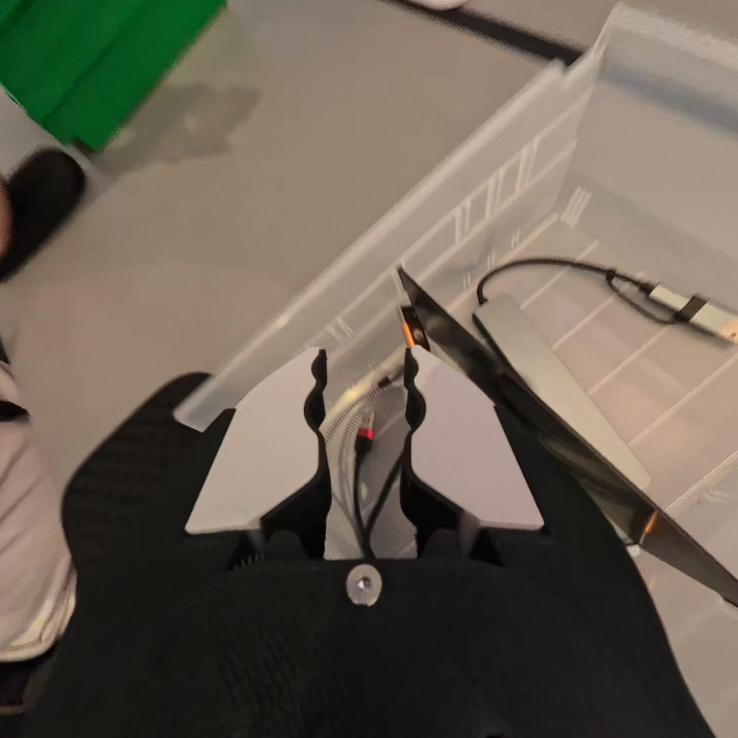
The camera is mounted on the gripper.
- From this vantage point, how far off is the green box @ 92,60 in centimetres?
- 35.1 cm from the camera.
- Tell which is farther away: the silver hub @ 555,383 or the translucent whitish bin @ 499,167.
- The more distant is the silver hub.
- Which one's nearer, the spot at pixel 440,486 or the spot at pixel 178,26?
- The spot at pixel 440,486 is the nearer one.
